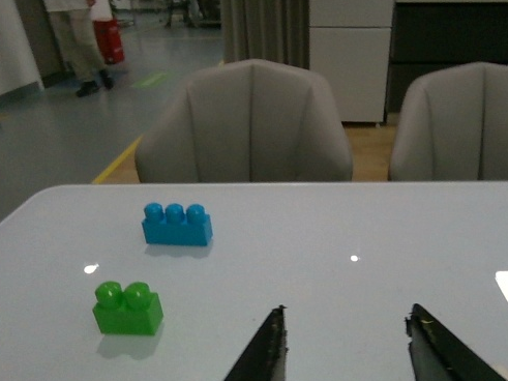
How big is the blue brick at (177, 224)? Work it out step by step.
True span ≈ 10.0 cm
Edges: (142, 223), (210, 225)
Span in pixels = sqrt((210 - 142)^2 + (225 - 223)^2) = 68 px
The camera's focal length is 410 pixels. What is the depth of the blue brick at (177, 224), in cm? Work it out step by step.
Depth = focal length * true span / span in pixels = 410 * 10.0 / 68 = 60.3 cm
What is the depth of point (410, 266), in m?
0.574
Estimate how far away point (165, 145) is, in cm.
92.0
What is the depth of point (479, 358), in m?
0.079
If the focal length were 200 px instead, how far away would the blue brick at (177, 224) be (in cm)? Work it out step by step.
Depth = focal length * true span / span in pixels = 200 * 10.0 / 68 = 29.4 cm
